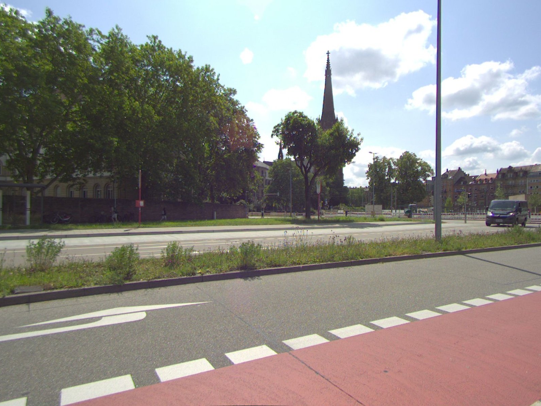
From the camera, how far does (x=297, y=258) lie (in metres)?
8.05

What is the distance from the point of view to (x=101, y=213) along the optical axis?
31.5 m

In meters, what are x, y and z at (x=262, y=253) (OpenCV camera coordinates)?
(-0.21, 1.20, 8.17)

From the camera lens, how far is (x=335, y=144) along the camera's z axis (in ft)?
109

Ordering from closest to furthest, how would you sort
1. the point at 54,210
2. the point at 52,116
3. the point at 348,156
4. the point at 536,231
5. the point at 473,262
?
the point at 473,262 < the point at 536,231 < the point at 52,116 < the point at 54,210 < the point at 348,156

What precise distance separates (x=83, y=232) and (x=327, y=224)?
16.8 meters

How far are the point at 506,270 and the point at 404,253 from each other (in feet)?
7.70

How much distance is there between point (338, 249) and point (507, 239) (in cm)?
879

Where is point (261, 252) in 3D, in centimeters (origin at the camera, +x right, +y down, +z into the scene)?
(-23, 115, 803)

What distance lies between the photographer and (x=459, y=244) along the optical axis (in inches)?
461

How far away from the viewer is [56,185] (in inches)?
2069

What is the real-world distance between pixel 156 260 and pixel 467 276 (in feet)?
22.1

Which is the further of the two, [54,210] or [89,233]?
[54,210]

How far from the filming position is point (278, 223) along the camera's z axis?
2503 centimetres

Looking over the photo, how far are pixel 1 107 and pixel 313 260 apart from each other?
2281cm

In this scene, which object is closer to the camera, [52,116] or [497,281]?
[497,281]

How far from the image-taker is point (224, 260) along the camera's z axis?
7.62 m

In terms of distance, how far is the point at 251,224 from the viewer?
77.0 feet

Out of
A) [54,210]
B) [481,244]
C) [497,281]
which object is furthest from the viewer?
[54,210]

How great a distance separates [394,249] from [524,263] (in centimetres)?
319

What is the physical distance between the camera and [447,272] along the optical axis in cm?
761

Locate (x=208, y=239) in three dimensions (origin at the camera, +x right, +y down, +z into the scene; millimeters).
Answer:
(-2899, 1612, 15352)

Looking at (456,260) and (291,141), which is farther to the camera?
(291,141)
